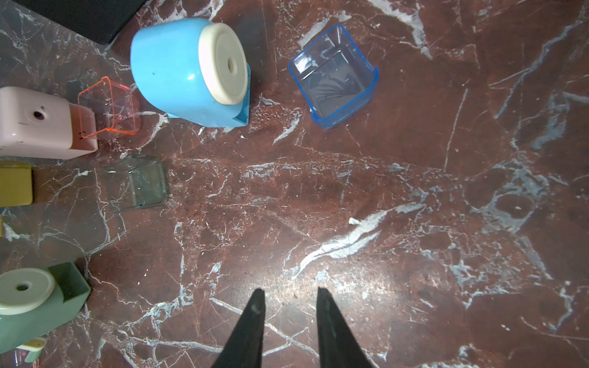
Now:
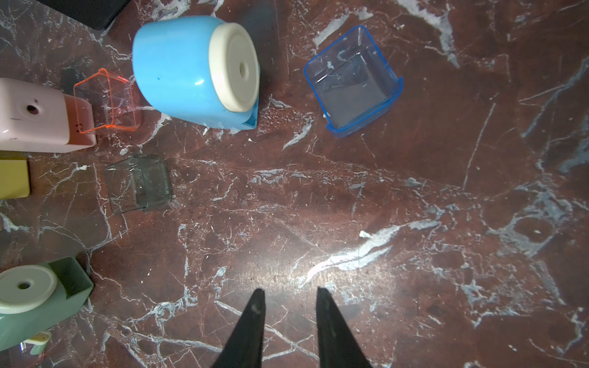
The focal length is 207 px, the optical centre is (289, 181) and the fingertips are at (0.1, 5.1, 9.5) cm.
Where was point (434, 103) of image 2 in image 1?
[411, 92]
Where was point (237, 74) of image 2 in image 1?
[225, 68]
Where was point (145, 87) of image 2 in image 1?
[142, 83]
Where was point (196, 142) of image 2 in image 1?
[191, 142]
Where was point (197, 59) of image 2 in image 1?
[188, 55]
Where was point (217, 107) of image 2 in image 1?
[207, 99]
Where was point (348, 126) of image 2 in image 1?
[332, 117]
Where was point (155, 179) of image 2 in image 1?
[152, 180]
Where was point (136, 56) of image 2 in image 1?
[134, 58]
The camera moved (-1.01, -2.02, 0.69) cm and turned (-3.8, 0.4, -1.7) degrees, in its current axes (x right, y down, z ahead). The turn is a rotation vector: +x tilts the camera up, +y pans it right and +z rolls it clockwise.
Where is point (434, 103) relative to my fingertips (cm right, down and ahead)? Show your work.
In image 1: (411, 92)
Lens distortion: small, but non-square pixels can throw off triangulation
Estimated depth ~ 15.8 cm
Right of the camera ~ 11.1 cm
Down from the camera ~ -5.5 cm
Offset = (right, down, depth) - fingertips = (11.1, -5.5, 15.8) - (0.1, 5.1, 9.5) = (11.0, -10.6, 6.3) cm
Between the fingers? no
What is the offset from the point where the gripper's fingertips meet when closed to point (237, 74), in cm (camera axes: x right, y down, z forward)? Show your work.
In image 1: (225, 68)
Lens distortion: small, but non-square pixels can throw off triangulation
Estimated depth ~ 12.8 cm
Right of the camera ~ -3.2 cm
Down from the camera ~ -6.2 cm
Offset = (right, down, depth) - fingertips = (-3.2, -6.2, 12.8) - (0.1, 5.1, 9.5) = (-3.3, -11.3, 3.3) cm
Between the fingers? no
